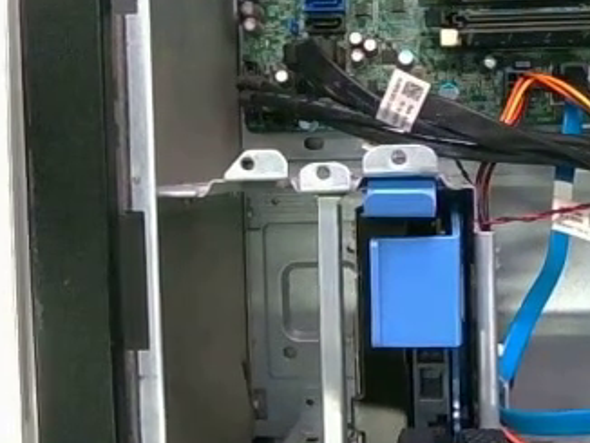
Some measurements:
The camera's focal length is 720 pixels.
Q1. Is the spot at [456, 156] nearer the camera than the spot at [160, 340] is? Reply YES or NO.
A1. NO

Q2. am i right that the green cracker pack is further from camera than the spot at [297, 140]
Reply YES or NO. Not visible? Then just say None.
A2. None

